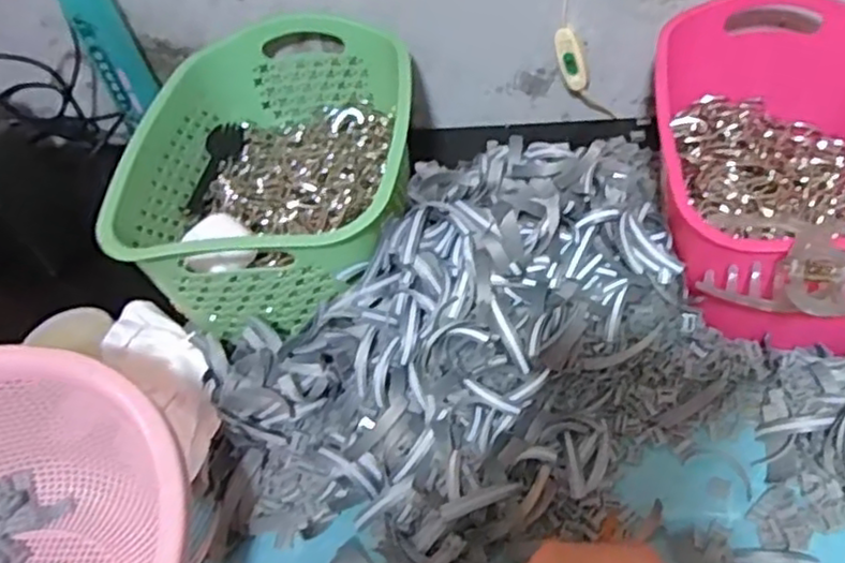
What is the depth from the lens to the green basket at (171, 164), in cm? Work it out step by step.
Opposite edges: (278, 16), (280, 330)
True size across the line of sight ≈ 24.6 cm
Size in pixels = √((280 − 278)² + (330 − 16)²) = 314 px
Focal length ≈ 720 px
Depth = focal length × true size / size in pixels = 720 × 24.6 / 314 = 56.4 cm
